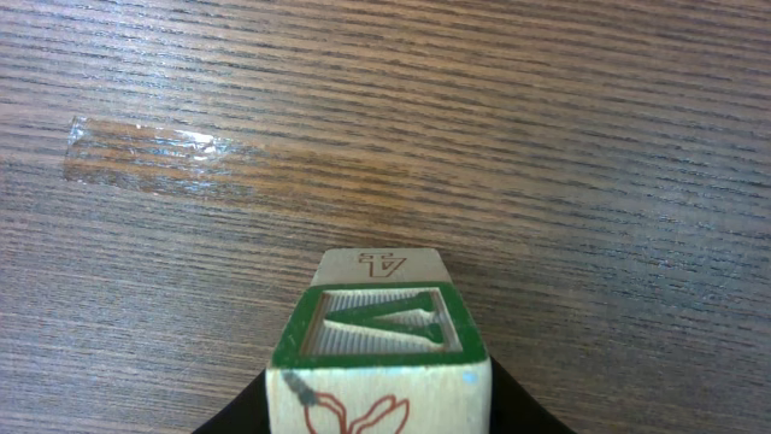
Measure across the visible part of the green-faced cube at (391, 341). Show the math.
Real span ~ 3.3 cm
Endpoints: (281, 341), (481, 341)
Span in pixels = 481 - 281 = 200 px
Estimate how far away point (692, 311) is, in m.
0.113
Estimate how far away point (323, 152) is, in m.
0.104
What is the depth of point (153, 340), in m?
0.116
